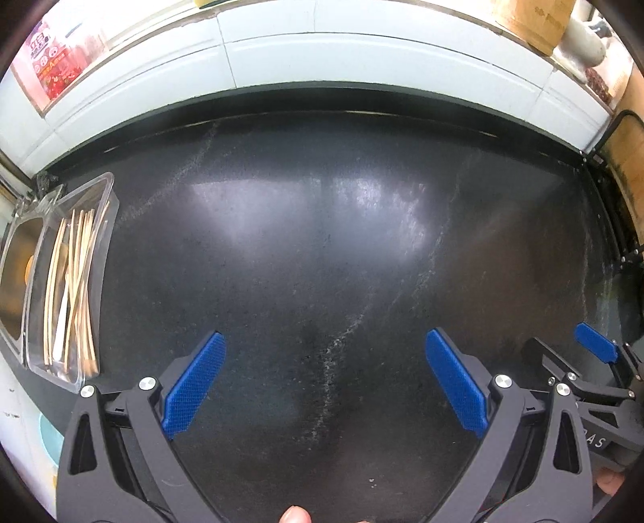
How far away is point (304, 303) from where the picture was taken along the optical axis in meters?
0.202

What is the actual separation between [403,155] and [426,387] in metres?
0.244

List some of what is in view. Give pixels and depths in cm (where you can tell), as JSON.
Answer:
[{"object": "bare dark table", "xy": [322, 250], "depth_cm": 21.9}, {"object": "clear tray", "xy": [101, 258]}]

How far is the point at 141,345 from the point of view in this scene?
0.614ft

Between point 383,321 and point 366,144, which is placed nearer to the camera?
point 383,321

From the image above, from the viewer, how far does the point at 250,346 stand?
0.190 metres

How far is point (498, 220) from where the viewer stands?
0.229 meters

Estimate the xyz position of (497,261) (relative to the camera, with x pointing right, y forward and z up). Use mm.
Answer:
(183, 211, 0)

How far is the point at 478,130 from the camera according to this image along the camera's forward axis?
284 mm

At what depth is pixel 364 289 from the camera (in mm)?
206

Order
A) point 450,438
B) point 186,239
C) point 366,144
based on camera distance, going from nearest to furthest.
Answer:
point 450,438 < point 186,239 < point 366,144

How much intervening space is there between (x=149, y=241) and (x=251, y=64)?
9.91 inches

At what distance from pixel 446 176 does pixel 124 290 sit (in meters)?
0.386

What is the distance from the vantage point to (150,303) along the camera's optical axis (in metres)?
0.203

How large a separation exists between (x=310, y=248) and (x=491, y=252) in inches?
7.34

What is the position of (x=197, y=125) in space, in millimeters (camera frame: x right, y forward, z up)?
(-187, 297, 204)

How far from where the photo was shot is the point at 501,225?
0.744 ft

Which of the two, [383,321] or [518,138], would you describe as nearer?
[383,321]
